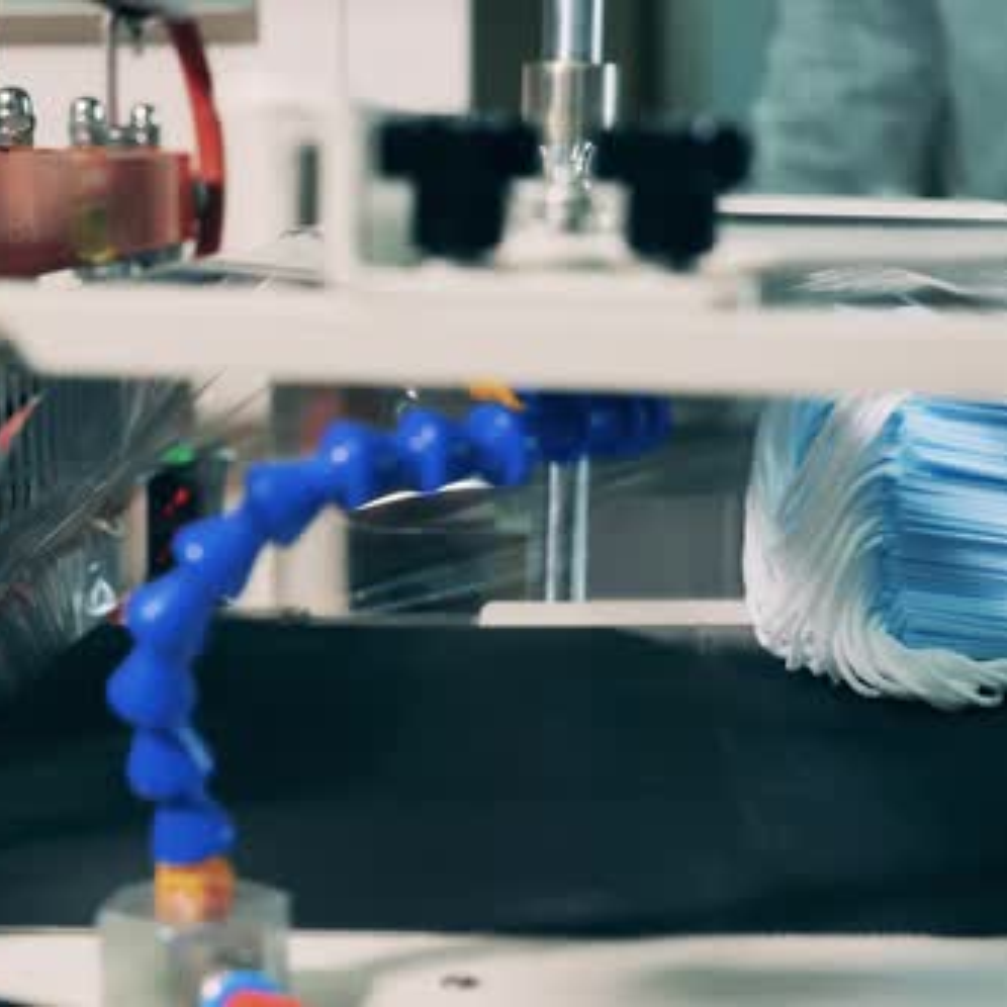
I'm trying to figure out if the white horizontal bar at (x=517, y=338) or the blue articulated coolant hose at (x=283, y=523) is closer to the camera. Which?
The white horizontal bar

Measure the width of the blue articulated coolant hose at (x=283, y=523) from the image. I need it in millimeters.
18 millimeters

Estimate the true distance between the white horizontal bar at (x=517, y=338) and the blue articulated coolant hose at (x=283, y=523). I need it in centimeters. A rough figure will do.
11 centimeters

